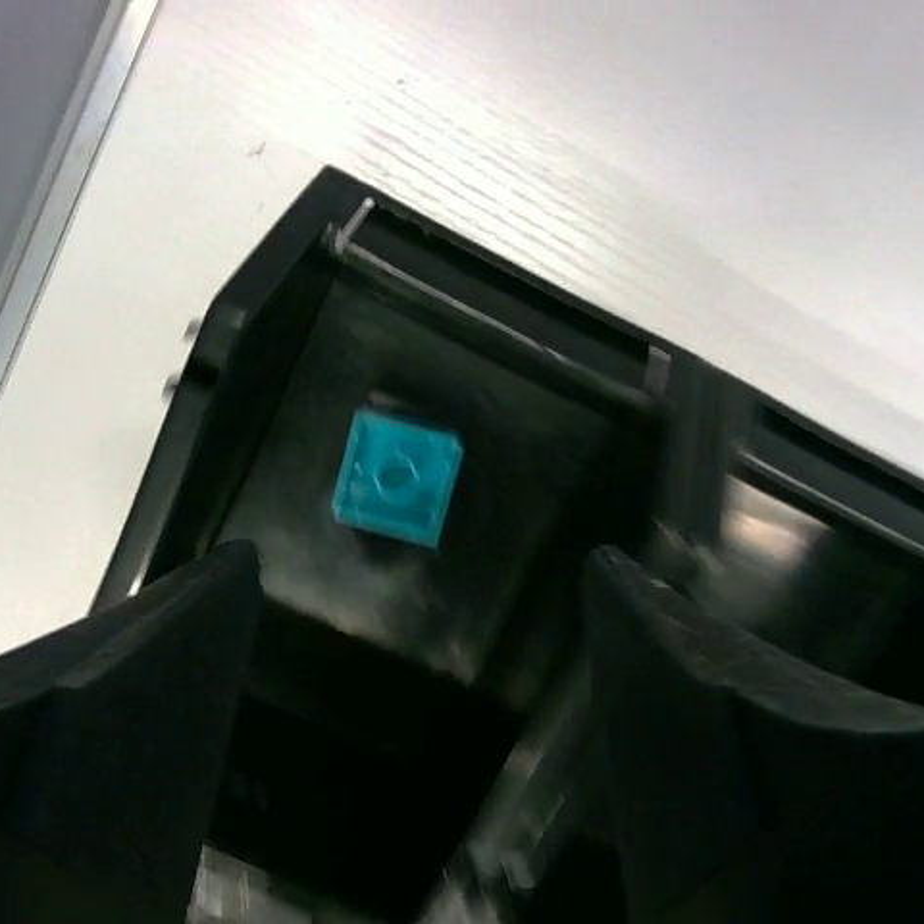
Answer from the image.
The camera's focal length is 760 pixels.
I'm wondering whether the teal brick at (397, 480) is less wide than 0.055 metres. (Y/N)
Y.
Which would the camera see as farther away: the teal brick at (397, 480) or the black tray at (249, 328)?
teal brick
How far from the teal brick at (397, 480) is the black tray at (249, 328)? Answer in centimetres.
8
